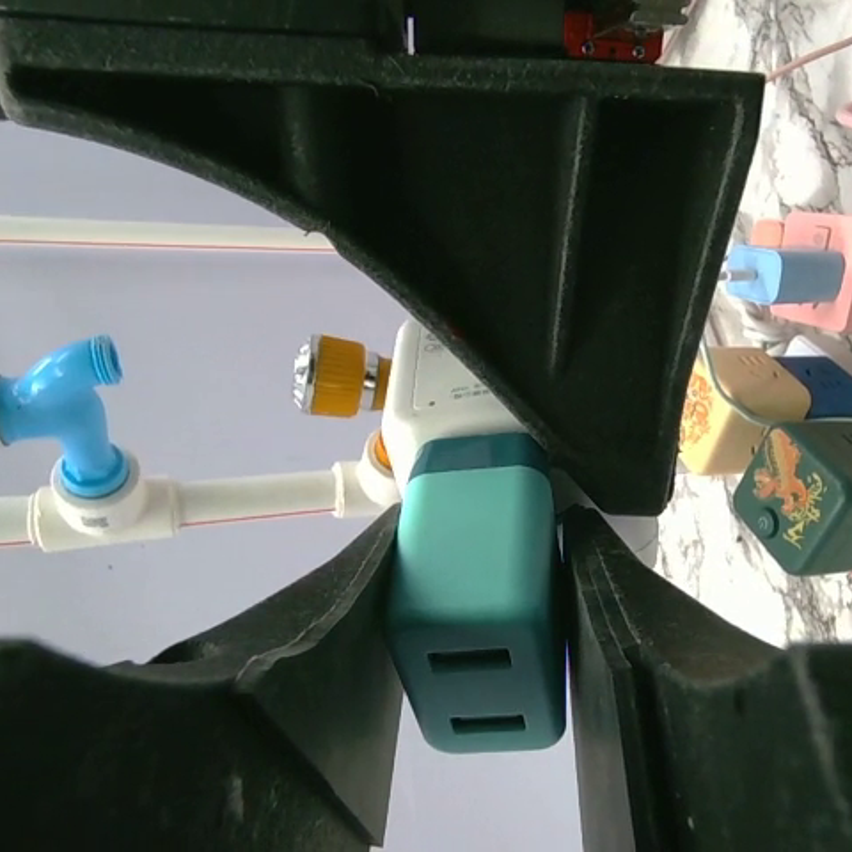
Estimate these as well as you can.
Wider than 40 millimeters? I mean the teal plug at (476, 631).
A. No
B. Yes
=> A
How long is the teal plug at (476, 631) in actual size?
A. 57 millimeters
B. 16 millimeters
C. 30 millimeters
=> A
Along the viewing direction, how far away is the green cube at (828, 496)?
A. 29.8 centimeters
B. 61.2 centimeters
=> A
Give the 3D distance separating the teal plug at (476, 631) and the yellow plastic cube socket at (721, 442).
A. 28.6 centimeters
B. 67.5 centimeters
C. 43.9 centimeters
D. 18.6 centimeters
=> A
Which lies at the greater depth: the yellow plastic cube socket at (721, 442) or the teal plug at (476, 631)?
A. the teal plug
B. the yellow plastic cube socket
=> B
